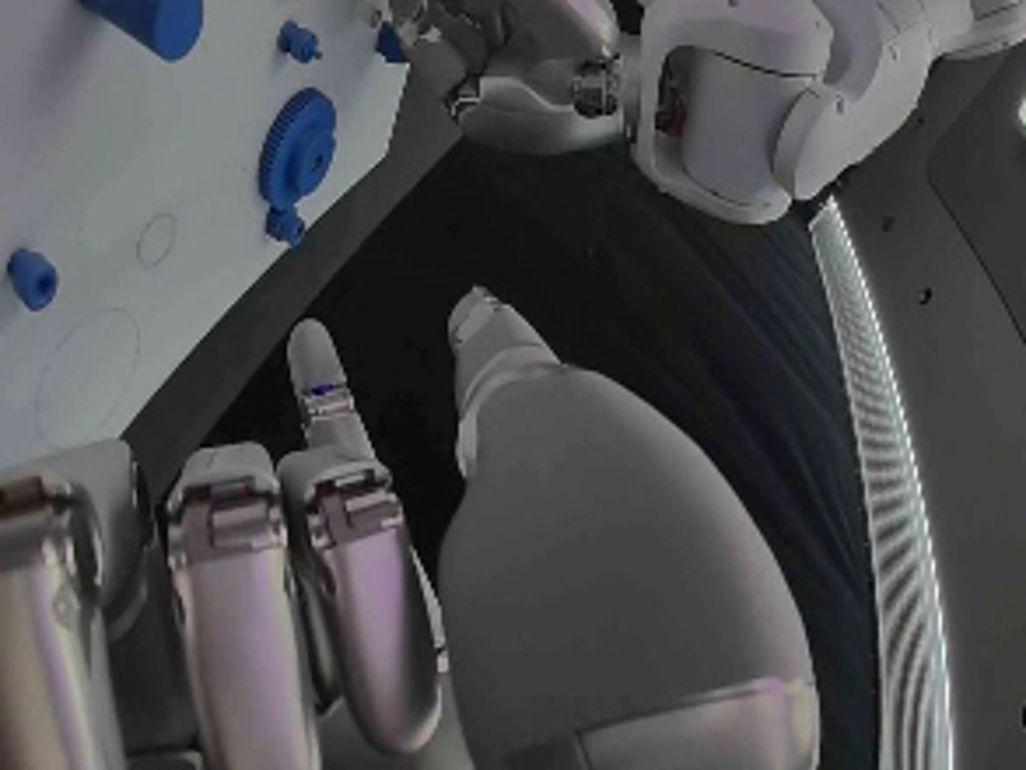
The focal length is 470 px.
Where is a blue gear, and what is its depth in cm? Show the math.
Location: (299, 152)
Opposite edges: (266, 228), (321, 95)
Apparent size = √((321 - 266)² + (228 - 95)²) = 144 px
Real size ≈ 7.5 cm
Depth = focal length × real size / apparent size = 470 × 7.5 / 144 = 24.5 cm
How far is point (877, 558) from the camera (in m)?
1.165
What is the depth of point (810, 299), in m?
1.814
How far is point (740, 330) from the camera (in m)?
1.352
